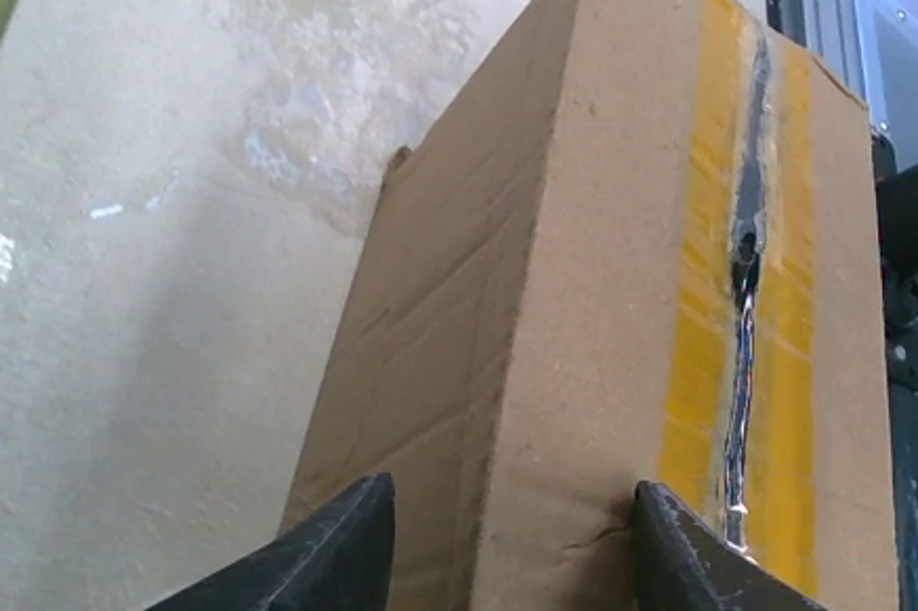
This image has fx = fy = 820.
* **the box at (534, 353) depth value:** 14.9 centimeters
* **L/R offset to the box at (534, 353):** 0.5 centimeters to the right
